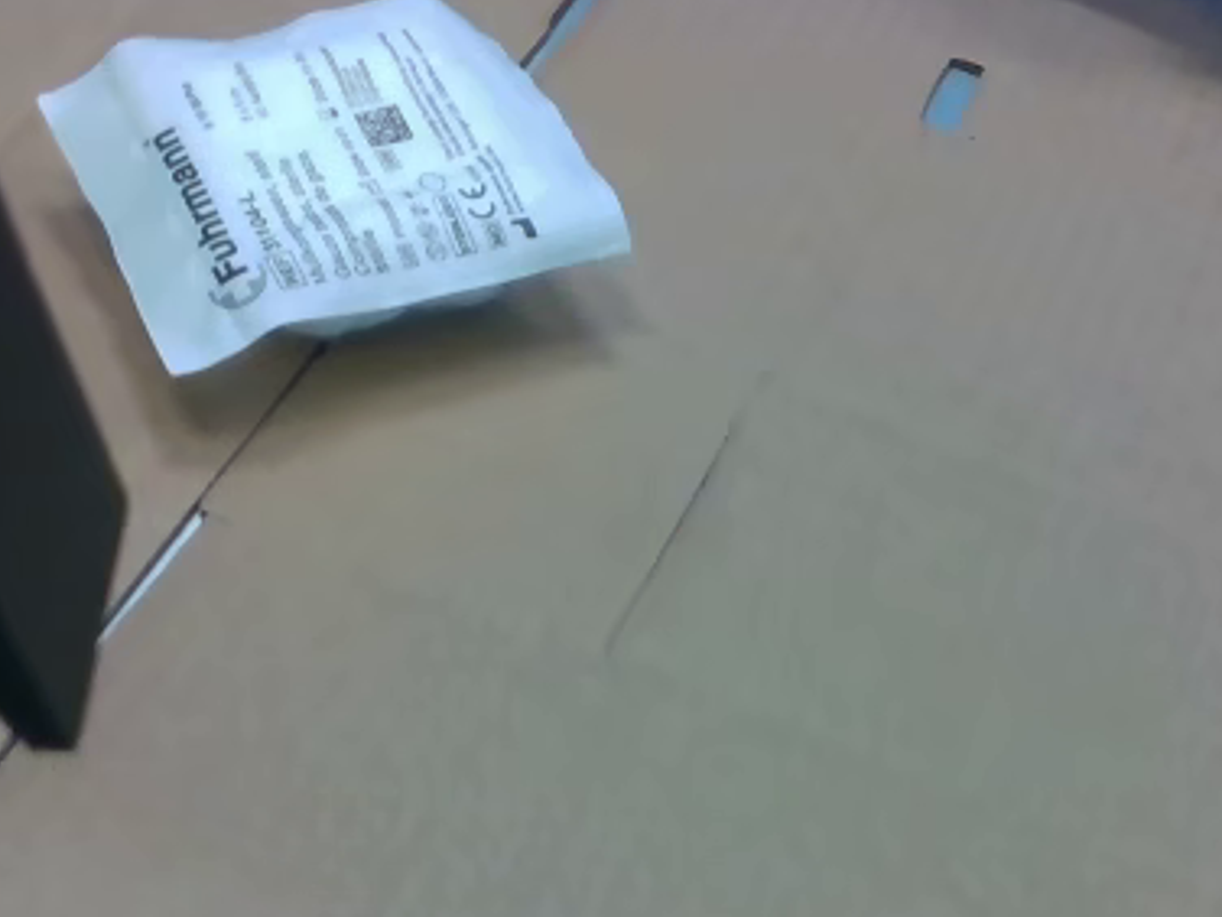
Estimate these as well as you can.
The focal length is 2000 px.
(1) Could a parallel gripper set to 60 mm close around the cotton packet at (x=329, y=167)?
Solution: No.
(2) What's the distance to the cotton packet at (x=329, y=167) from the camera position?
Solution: 353 mm.
